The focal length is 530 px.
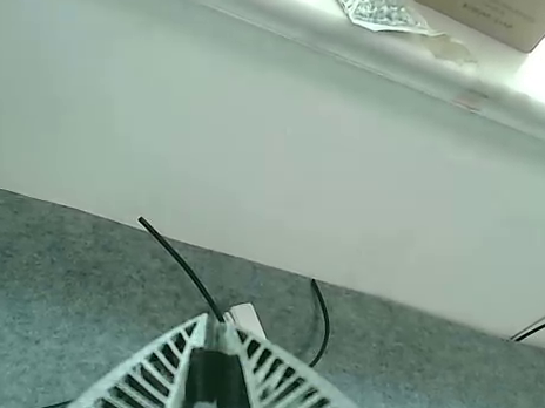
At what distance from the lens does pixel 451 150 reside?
1.354 feet

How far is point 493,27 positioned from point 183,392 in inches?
14.38

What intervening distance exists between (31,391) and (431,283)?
14.73 inches

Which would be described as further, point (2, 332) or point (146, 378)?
point (2, 332)

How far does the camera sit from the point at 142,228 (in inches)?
19.45

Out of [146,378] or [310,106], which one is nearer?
[146,378]

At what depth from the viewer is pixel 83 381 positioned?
1.257ft

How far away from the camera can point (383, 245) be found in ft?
1.63

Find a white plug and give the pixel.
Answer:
[243,324]

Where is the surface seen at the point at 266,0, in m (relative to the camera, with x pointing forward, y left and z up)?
(0.308, 0.004, 0.116)

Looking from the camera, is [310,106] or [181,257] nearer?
[310,106]

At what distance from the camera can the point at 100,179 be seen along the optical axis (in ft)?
1.49

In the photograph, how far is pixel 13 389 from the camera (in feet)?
1.19

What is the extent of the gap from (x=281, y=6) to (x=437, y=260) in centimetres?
30.2

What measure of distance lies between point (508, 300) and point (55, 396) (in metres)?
0.44

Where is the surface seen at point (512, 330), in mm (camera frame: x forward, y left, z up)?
(583, -263, -139)

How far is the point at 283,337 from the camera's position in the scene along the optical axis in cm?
47.5

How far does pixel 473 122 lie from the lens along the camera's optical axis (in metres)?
0.39
